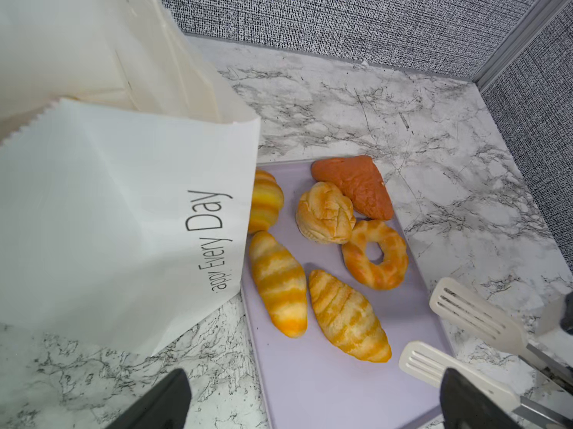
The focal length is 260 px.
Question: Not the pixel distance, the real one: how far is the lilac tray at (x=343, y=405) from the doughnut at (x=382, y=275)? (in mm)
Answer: 161 millimeters

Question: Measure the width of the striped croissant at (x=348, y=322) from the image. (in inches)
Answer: 2.6 inches

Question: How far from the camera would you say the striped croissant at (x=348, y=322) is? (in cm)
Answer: 30.7 centimeters

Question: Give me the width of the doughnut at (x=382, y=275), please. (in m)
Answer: 0.093 meters

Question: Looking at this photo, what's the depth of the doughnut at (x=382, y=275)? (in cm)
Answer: 36.4 centimeters

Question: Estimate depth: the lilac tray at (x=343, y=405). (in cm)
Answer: 31.2 centimeters

